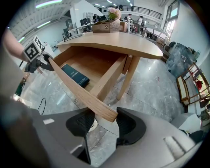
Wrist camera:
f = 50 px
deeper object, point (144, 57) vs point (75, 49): point (75, 49)
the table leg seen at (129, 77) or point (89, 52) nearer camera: table leg seen at (129, 77)
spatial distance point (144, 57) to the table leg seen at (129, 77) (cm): 14.0
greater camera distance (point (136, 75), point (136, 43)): point (136, 75)
